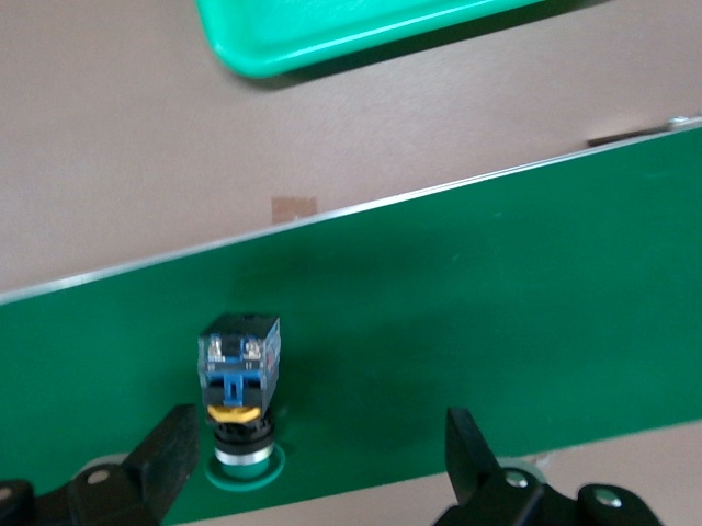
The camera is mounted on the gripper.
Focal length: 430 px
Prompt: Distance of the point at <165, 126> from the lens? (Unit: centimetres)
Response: 26.2

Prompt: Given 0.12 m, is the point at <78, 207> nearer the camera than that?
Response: nope

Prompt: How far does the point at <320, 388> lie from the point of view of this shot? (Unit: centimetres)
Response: 21.9

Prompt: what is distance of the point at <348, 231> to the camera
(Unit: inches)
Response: 8.0

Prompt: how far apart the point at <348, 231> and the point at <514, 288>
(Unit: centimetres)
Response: 8.5

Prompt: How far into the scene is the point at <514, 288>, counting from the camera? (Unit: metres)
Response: 0.205

